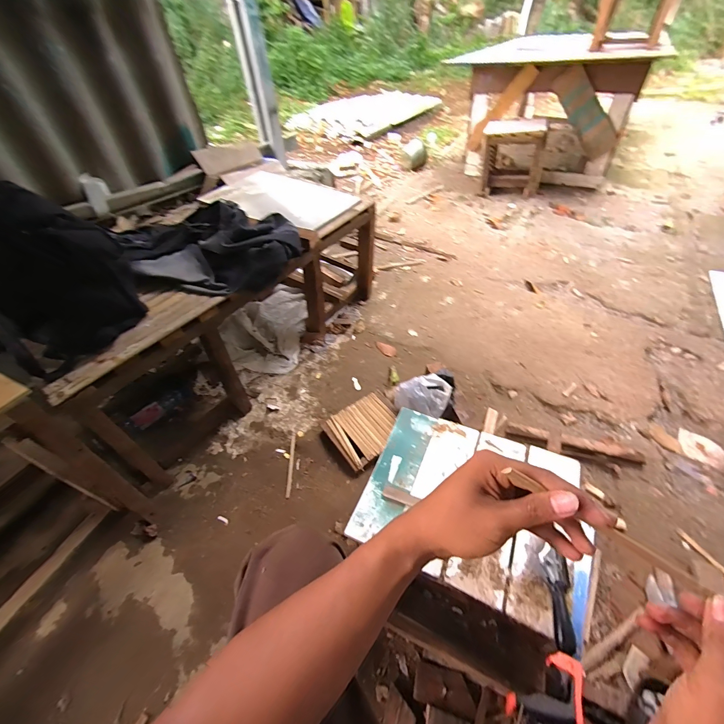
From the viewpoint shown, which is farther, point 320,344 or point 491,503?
point 320,344

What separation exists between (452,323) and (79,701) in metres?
1.547

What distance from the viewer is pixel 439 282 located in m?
1.787

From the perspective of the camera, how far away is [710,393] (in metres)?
1.187

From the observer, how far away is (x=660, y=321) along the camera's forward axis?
149.2cm

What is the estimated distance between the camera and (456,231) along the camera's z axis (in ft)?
7.560

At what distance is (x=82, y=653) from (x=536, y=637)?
0.919 metres

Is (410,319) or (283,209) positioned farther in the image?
(410,319)

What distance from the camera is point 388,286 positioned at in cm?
180.1

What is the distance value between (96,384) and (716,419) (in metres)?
1.749

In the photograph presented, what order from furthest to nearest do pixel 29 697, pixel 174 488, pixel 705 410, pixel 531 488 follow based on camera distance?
pixel 705 410 → pixel 174 488 → pixel 29 697 → pixel 531 488

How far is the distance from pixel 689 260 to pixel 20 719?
3.007m

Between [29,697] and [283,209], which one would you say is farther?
[283,209]

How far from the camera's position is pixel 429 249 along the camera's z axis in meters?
2.099

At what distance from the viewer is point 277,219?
1.034 meters

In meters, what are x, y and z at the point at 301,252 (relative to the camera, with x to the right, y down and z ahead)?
(-0.189, -0.341, 1.071)

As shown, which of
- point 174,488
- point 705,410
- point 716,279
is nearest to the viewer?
point 174,488

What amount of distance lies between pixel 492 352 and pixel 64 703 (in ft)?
4.880

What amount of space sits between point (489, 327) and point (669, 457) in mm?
727

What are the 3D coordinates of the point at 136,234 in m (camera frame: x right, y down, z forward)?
(-0.698, -0.393, 1.064)

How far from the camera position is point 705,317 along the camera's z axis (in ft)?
4.882

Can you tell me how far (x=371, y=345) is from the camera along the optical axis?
1434 millimetres

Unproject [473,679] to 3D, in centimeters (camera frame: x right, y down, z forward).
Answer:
(22.1, 63.0, 68.2)
